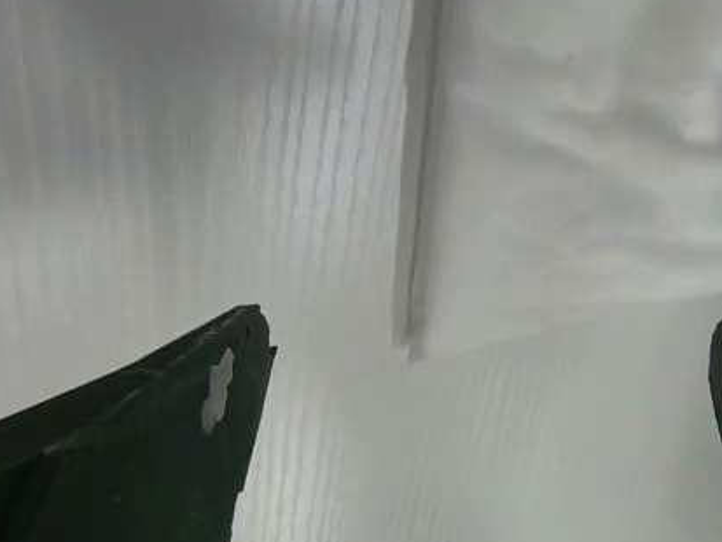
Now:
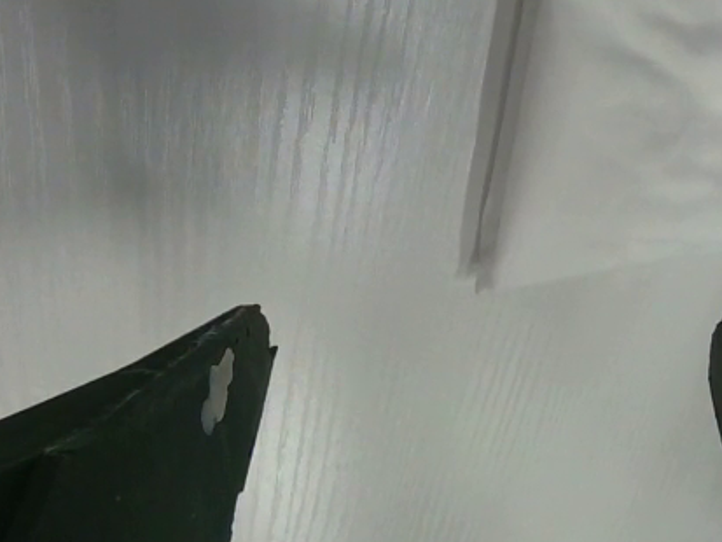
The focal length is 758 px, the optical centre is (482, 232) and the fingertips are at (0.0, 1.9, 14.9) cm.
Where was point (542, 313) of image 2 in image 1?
[479, 375]
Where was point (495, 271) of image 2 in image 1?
[425, 344]
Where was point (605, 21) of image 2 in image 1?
[511, 119]
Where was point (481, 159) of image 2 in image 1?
[406, 242]
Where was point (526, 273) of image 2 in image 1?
[454, 343]
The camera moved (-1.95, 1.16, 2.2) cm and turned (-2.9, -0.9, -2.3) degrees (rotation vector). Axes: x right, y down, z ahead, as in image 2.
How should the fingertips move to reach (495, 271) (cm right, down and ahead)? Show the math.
Same point in image 1: (425, 344)
Lens distortion: small
With the camera's turn undone = (425, 344) rotated by (2.9, 0.9, 2.3) degrees = (434, 303)
Disparity in x = 434 - 495 = -61 px
Pixels from centre = 434 - 482 = -48 px
Depth = (focal length · move right - pixels from centre · move ahead) / disparity = (758 · (-1.95) - (-48) · 2.2) / (-61) = (-1478.1 - (-105.6)) / (-61) = -1372.5 / (-61) = 22.5 cm
Right of the camera = (x - centre x) · depth / focal length = (495 - 482) · 22.5 / 758 = 0.4 cm
Down from the camera = (y - centre y) · depth / focal length = (271 - 232) · 22.5 / 758 = 1.2 cm
From the fingertips = (right, down, depth) - fingertips = (0.4, 1.2, 22.5) - (0.0, 1.9, 14.9) = (0.4, -0.7, 7.6) cm
Between the fingers? no
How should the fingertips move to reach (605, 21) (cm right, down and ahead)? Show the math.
Same point in image 1: (511, 119)
Lens distortion: small
With the camera's turn undone = (511, 119) rotated by (2.9, 0.9, 2.3) degrees = (529, 81)
Disparity in x = 529 - 605 = -76 px
Pixels from centre = 529 - 482 = 47 px
Depth = (focal length · move right - pixels from centre · move ahead) / disparity = (758 · (-1.95) - 47 · 2.2) / (-76) = (-1478.1 - 103.4) / (-76) = -1581.5 / (-76) = 20.8 cm
Right of the camera = (x - centre x) · depth / focal length = (605 - 482) · 20.8 / 758 = 3.4 cm
Down from the camera = (y - centre y) · depth / focal length = (21 - 232) · 20.8 / 758 = -5.8 cm
From the fingertips = (right, down, depth) - fingertips = (3.4, -5.8, 20.8) - (0.0, 1.9, 14.9) = (3.4, -7.7, 5.9) cm
Between the fingers? no
